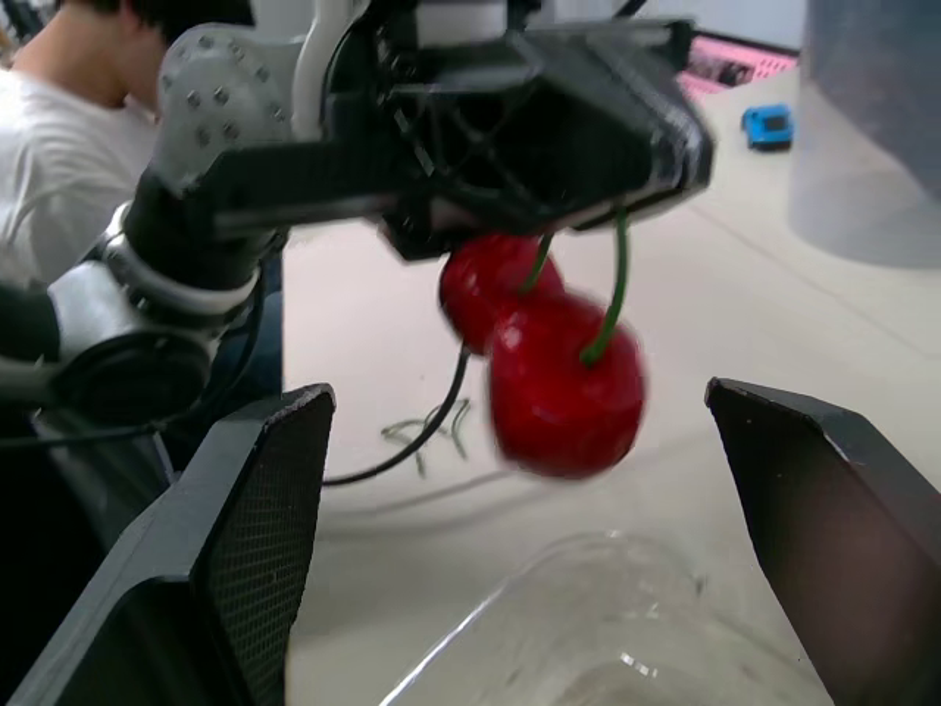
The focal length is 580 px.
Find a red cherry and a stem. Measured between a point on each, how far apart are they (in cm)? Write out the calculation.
Red cherry: pixel (566, 415), depth ≈ 8.2 cm
Stem: pixel (596, 349), depth ≈ 8.6 cm
Difference across the image ≈ 1.1 cm
Depth difference = 8.6 - 8.2 = 0.4 cm
Distance = √(difference across the image² + depth difference²) = √(1.1² + 0.4²) = 1.2 cm
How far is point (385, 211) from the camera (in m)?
0.123
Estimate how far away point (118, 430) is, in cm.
28.0
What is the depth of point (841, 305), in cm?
38.5
